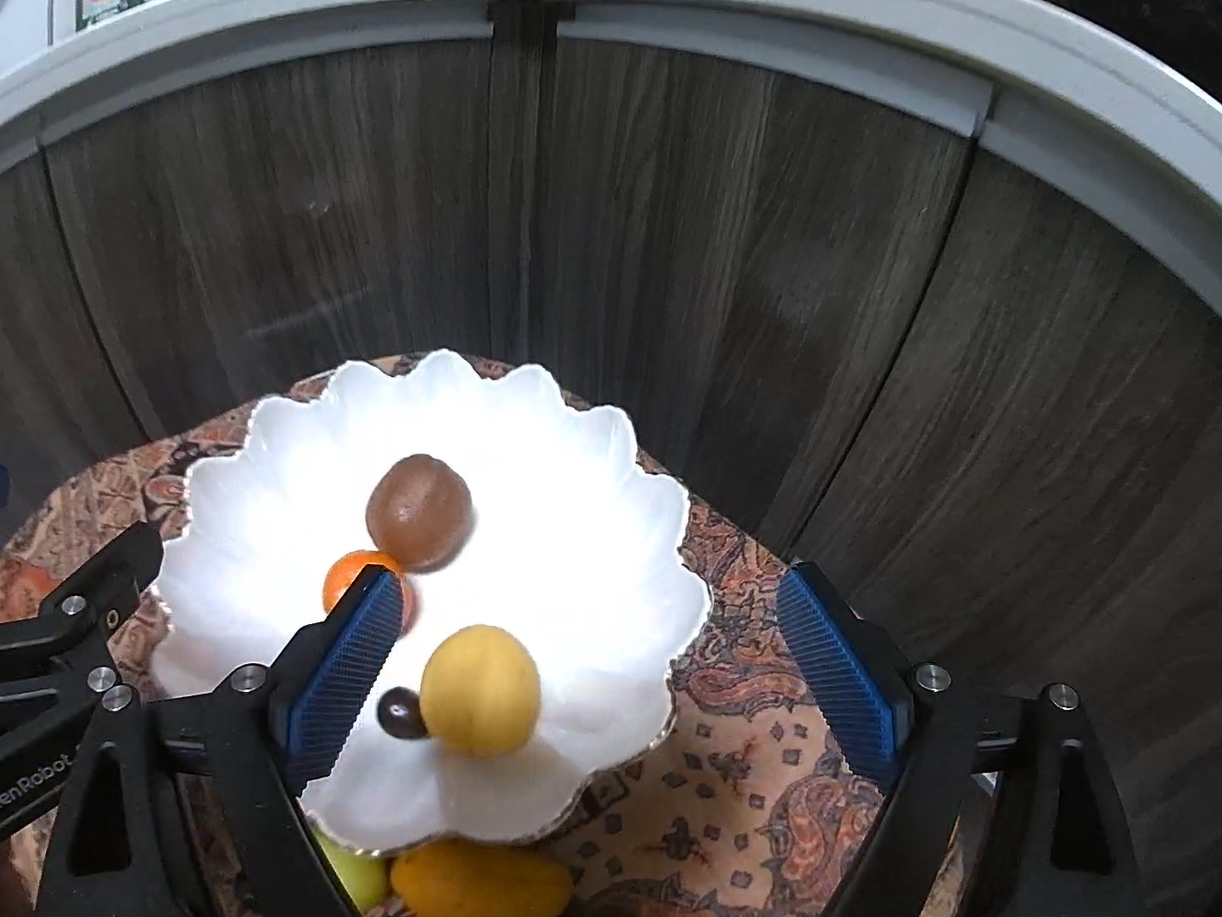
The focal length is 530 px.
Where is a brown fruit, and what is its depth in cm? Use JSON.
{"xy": [418, 514], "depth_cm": 26.3}
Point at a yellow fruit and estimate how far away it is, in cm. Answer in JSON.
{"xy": [479, 683], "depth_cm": 19.1}
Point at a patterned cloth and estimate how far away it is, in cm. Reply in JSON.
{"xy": [734, 832], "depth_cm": 18.4}
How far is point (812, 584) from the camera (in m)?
0.10
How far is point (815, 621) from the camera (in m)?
0.09
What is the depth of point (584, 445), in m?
0.31
